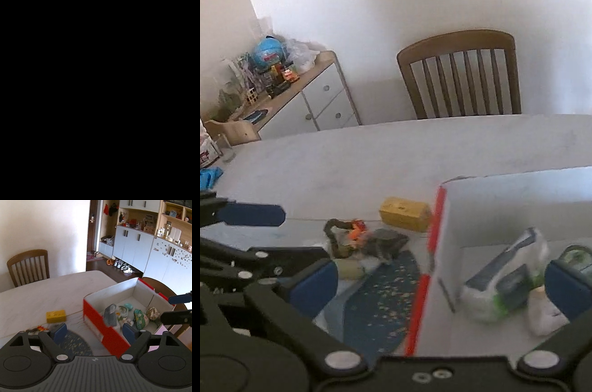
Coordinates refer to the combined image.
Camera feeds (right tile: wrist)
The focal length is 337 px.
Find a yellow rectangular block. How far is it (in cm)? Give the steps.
Position in the image: (405, 214)
Opposite edges: (402, 228), (408, 199)
Size in pixels = √((408 - 402)² + (228 - 199)²) = 30 px
Physical size ≈ 4.2 cm
Distance from the camera = focal length × physical size / size in pixels = 337 × 4.2 / 30 = 47.2 cm
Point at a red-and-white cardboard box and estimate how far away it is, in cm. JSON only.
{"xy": [564, 189], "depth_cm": 35.7}
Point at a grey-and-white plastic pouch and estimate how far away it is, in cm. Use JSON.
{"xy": [505, 275], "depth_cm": 32.0}
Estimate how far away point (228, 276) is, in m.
0.130
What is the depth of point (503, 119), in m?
0.654
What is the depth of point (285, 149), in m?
0.794
